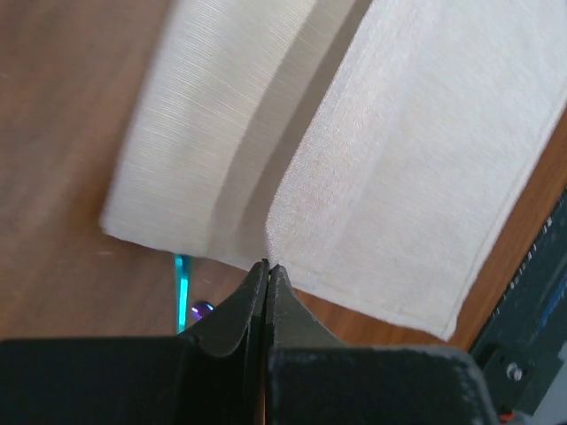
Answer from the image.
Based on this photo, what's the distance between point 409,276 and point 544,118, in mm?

166 millimetres

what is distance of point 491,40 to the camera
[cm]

23.3 centimetres

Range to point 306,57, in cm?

19.1 centimetres

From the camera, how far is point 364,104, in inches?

8.3 inches

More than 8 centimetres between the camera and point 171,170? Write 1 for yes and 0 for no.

1

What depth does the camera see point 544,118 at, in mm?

269 millimetres

